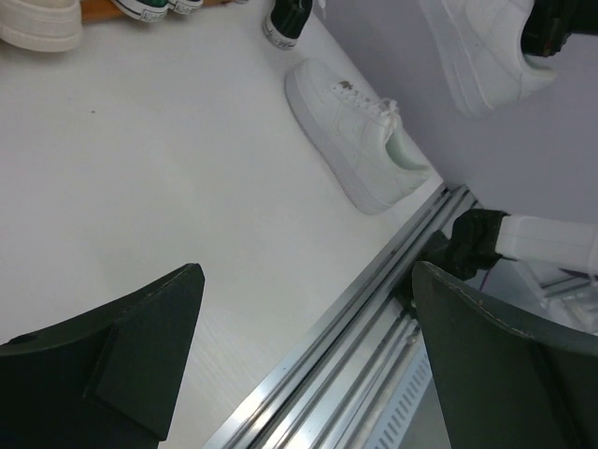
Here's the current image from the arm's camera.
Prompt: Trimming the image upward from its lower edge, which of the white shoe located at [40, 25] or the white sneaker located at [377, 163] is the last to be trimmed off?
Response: the white shoe

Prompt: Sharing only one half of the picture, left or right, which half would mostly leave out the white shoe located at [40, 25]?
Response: right

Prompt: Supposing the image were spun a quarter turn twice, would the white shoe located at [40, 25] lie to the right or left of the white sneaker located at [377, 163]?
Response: right

